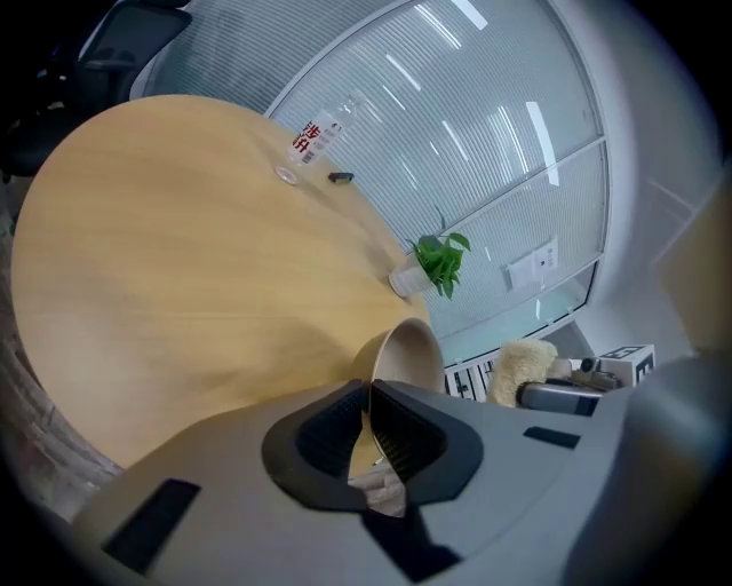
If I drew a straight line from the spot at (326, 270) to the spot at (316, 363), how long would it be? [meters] 0.150 m
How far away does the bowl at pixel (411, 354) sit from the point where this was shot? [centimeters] 16.7 cm
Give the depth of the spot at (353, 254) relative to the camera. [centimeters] 37.6 cm
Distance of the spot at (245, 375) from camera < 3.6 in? Nope
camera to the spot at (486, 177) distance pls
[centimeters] 69.5 cm
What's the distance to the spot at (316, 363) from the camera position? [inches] 7.1 in
